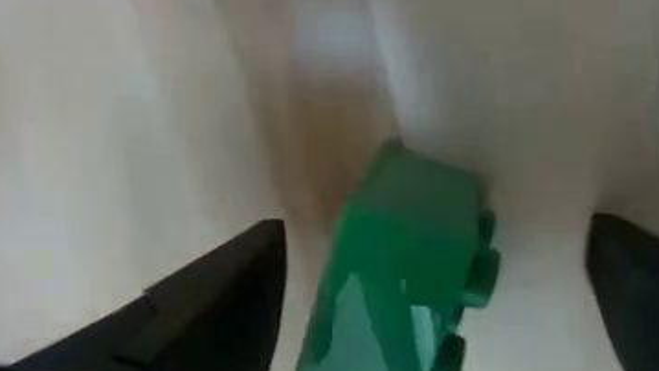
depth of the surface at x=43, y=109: 12.2 centimeters
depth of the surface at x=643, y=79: 9.3 centimeters
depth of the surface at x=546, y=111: 9.8 centimeters
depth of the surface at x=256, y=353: 9.1 centimeters
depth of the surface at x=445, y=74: 10.0 centimeters
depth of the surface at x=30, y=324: 14.0 centimeters
